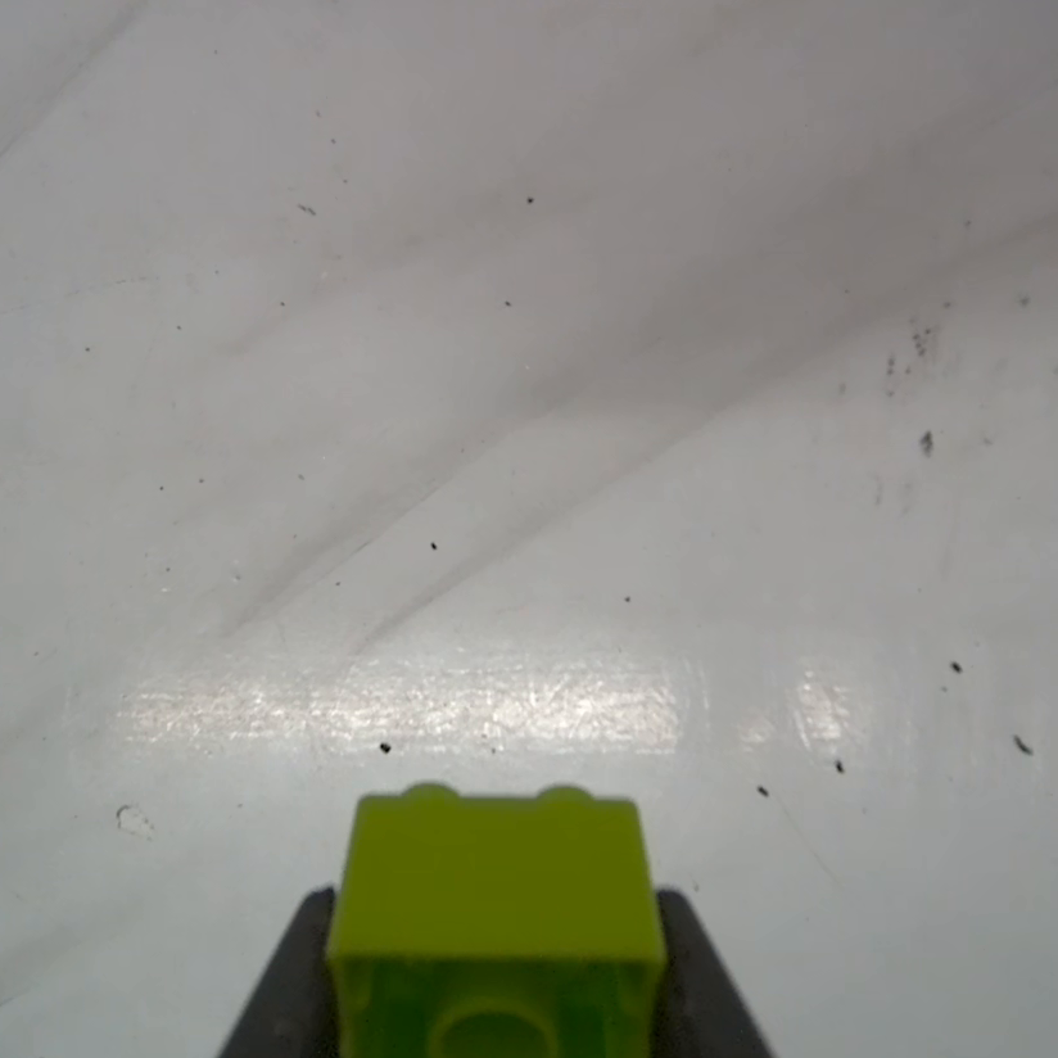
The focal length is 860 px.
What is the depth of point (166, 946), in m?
0.220
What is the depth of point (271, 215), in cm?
17.6
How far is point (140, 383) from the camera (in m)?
0.188
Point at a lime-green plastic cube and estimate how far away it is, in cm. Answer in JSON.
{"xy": [494, 931], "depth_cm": 8.2}
